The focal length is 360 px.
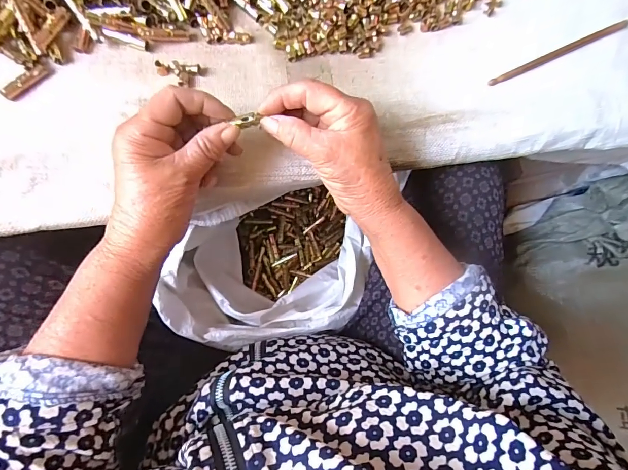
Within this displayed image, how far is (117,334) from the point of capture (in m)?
0.265

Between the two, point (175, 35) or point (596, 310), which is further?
point (596, 310)

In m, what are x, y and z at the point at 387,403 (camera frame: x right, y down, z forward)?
(0.052, 0.118, 0.242)

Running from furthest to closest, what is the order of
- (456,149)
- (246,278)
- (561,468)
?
(246,278)
(456,149)
(561,468)

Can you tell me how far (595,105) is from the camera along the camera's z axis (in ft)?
1.135

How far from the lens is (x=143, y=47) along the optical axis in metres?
0.346

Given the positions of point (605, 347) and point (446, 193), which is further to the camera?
point (605, 347)

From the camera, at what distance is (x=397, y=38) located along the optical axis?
360mm

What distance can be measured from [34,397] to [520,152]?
44.2 centimetres

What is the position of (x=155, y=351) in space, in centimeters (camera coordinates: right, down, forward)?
(-16.1, 12.1, 38.6)

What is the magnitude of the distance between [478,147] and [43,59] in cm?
39.8

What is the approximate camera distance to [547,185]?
616 mm

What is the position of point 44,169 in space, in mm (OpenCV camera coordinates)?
(-222, -54, 324)

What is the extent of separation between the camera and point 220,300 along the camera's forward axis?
45.1 centimetres

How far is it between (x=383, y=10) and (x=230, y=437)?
39.0cm

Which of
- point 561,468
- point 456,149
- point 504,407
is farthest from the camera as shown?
point 456,149

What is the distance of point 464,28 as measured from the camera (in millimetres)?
364

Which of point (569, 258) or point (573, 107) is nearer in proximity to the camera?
point (573, 107)

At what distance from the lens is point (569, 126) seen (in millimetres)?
341

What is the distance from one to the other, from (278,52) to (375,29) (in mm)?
99

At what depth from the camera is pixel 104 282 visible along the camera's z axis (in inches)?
10.14

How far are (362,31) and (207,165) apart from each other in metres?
0.208

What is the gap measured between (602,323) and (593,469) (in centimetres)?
50.2
